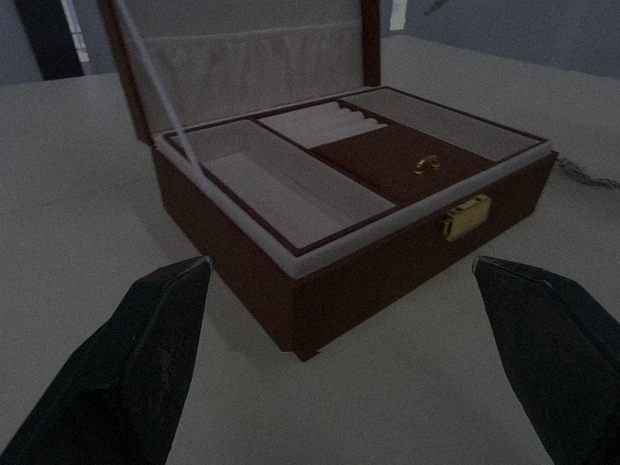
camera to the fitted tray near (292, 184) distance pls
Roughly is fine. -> 10 inches
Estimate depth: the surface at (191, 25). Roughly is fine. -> 11 inches
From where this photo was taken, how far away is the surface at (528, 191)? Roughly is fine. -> 10 inches
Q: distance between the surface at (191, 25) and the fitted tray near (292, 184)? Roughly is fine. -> 5 inches
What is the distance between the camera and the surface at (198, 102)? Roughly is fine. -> 11 inches
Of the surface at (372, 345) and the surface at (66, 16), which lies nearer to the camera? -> the surface at (372, 345)
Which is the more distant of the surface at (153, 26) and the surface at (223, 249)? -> the surface at (153, 26)
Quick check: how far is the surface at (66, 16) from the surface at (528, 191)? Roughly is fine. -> 32 inches
